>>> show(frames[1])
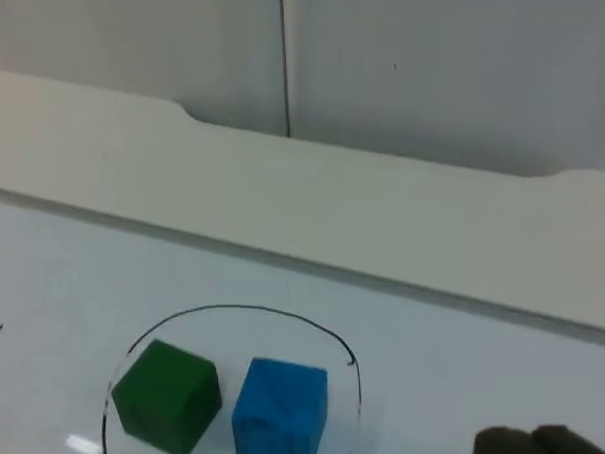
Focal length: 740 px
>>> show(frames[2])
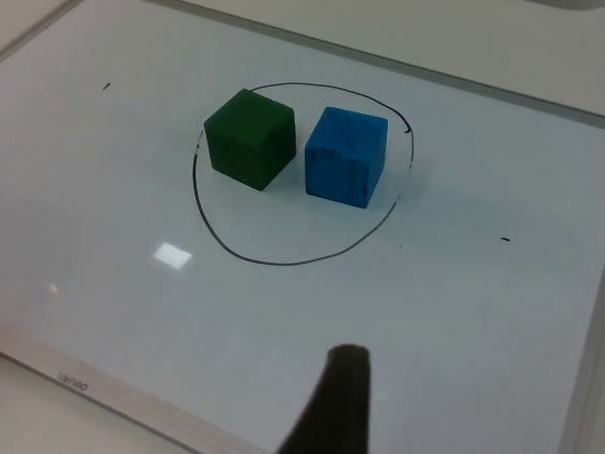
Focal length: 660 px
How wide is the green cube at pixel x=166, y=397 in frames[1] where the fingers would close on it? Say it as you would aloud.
Seven centimetres
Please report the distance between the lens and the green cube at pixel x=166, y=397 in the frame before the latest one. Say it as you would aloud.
Forty-six centimetres
